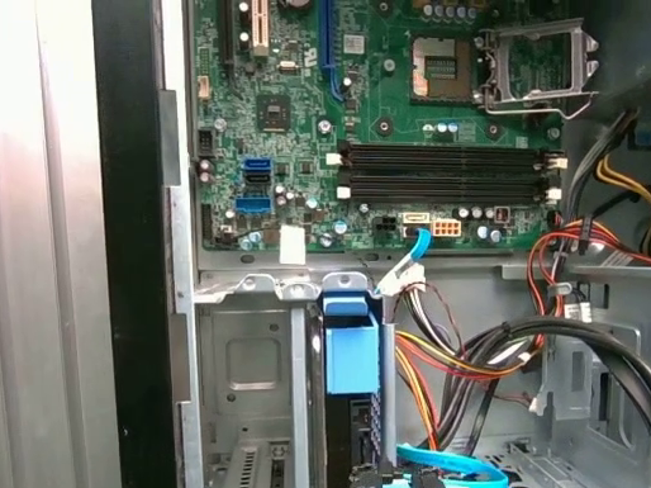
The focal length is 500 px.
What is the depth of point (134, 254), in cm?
17.2
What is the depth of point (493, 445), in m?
0.386
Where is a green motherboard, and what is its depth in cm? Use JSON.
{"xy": [345, 129], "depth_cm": 33.5}
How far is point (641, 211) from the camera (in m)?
0.380
